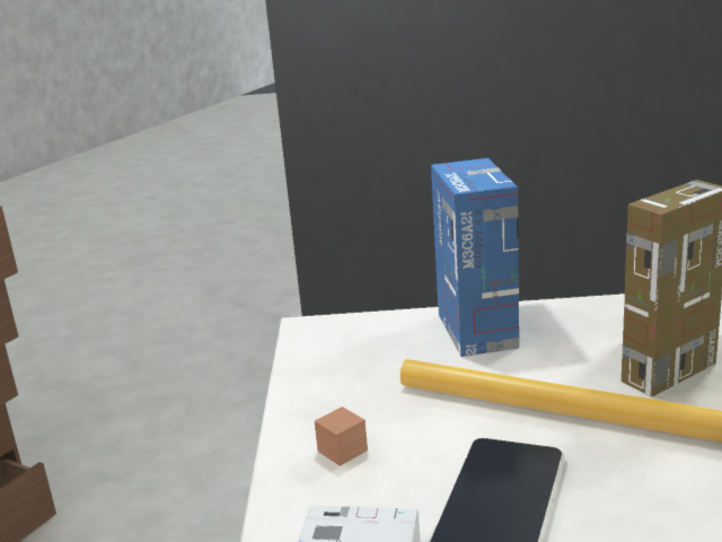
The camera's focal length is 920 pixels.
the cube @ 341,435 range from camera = 0.736 m
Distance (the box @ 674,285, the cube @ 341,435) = 0.306 m
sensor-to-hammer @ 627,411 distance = 0.749 m
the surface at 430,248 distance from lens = 1.290 m
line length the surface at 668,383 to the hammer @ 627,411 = 0.080 m
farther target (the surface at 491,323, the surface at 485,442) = the surface at 491,323
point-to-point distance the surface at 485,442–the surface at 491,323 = 0.166 m
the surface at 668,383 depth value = 0.807 m
